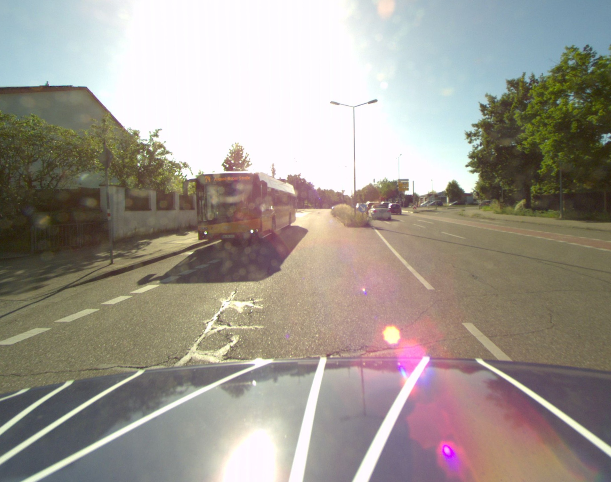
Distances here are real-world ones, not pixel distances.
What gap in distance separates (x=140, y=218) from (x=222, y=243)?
4046mm

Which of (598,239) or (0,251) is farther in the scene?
(598,239)

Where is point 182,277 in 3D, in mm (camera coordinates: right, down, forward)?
(-2978, 842, 7806)

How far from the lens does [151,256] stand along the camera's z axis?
34.0 ft

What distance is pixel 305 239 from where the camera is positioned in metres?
14.3

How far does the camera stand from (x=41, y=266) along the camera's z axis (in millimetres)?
9078

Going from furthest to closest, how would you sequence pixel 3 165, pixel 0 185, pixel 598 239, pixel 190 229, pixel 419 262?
pixel 190 229, pixel 598 239, pixel 3 165, pixel 0 185, pixel 419 262

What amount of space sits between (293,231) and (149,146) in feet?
28.6

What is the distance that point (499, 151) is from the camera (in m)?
25.7

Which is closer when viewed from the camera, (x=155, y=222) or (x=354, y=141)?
(x=155, y=222)

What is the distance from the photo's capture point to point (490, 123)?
87.1 feet

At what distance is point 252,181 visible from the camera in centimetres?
1160

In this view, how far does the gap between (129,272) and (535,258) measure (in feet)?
36.5

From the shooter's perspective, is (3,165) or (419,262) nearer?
(419,262)

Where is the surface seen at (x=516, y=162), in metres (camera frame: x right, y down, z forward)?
(19.37, -7.17, 25.87)

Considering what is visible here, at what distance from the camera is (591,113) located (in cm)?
1565

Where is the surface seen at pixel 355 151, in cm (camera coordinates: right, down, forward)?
(363, -643, 2091)

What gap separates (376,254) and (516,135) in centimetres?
2391

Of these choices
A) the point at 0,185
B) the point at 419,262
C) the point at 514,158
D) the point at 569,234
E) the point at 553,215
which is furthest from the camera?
the point at 514,158

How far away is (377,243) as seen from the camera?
11.8 m

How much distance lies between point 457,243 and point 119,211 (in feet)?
45.0

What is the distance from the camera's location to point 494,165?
95.1ft

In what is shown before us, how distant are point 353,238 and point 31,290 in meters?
10.5
